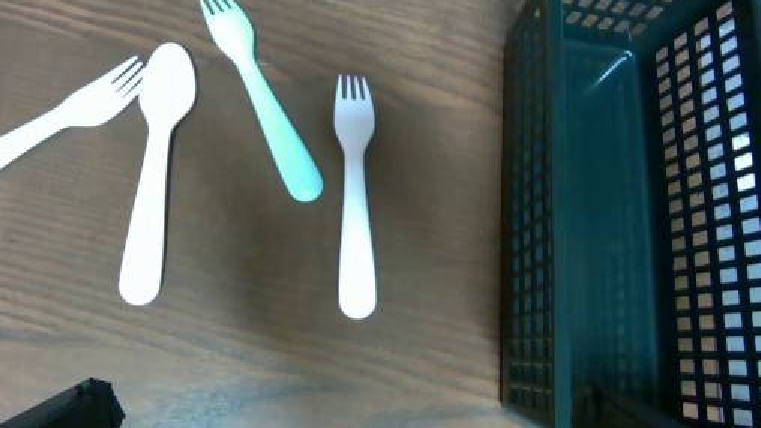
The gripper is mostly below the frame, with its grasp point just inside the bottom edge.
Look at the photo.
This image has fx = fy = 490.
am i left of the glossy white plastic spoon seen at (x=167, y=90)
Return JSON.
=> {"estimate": false}
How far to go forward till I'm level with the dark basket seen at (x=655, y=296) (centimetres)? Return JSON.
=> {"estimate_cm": 19.2}
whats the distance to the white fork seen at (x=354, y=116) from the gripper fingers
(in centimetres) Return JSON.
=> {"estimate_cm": 24.6}
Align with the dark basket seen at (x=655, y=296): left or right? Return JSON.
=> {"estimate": "right"}
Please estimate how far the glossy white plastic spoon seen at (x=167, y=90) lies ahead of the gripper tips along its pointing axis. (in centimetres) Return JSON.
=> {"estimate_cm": 24.1}
